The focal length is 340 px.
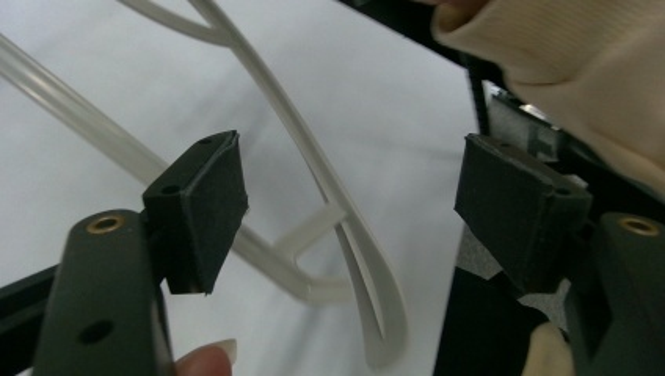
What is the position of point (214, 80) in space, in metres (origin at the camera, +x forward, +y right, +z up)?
(0.309, -0.108, 0.098)

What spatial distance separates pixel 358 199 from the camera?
29.3cm

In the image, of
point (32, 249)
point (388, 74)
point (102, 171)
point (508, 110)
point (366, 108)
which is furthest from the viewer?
point (508, 110)

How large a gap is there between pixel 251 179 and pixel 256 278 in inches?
3.13

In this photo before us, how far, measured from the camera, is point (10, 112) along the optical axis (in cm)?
24.1

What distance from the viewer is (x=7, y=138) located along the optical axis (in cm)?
23.2

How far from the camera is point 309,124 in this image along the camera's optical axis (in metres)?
0.316

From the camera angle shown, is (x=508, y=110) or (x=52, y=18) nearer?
(x=52, y=18)

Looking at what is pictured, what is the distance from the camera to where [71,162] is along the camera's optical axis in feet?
0.779

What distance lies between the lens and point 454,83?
1.312 ft

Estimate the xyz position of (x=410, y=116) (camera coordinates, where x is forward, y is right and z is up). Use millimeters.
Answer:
(357, 81, 75)

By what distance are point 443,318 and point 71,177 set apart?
28.8 cm

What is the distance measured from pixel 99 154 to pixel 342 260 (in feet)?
0.641

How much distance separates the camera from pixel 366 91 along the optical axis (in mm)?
359

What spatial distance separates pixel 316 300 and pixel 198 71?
227mm

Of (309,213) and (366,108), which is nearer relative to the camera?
(309,213)

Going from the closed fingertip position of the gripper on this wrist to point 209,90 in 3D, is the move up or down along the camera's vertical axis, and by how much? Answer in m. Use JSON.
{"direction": "up", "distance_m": 0.083}

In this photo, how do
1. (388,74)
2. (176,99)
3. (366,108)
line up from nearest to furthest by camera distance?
(176,99) < (366,108) < (388,74)

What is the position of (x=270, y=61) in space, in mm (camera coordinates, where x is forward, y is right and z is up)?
(341, -62, 127)

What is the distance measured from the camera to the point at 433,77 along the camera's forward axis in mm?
396

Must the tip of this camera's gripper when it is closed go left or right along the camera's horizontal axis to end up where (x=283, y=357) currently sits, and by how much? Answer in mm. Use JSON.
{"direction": "left", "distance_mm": 36}

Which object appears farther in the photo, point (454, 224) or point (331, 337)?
point (454, 224)

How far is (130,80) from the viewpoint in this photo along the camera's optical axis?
28.4 cm

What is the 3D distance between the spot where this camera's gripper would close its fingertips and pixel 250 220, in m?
0.165

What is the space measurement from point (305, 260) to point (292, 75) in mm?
189

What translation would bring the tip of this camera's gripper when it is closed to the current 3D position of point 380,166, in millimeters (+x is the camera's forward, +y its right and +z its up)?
(209, 39, 15)

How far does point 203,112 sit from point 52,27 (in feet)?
0.476
